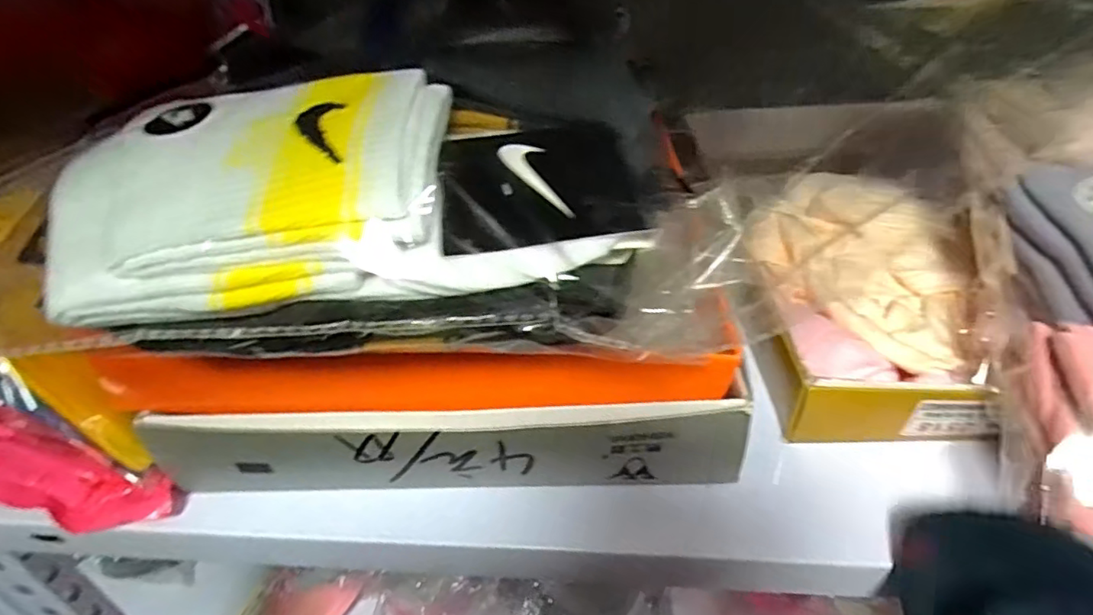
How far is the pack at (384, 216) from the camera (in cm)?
20.7
